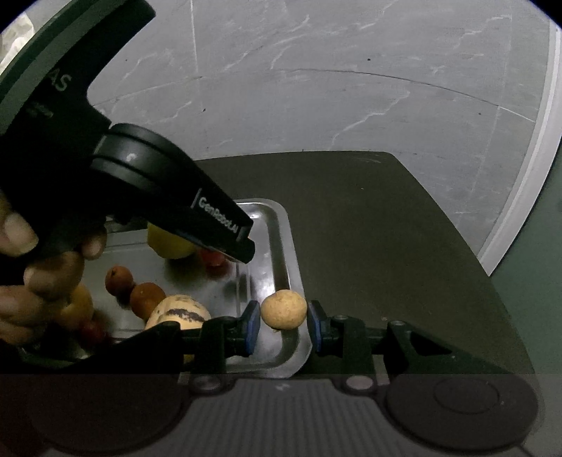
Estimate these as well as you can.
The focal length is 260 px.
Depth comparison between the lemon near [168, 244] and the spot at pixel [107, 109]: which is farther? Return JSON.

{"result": "spot at pixel [107, 109]"}

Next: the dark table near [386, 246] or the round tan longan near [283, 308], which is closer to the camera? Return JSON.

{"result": "round tan longan"}

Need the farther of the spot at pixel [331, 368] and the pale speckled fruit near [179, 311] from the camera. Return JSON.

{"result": "spot at pixel [331, 368]"}

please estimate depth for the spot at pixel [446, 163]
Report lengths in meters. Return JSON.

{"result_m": 0.449}

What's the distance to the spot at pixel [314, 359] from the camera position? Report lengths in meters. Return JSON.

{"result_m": 0.199}

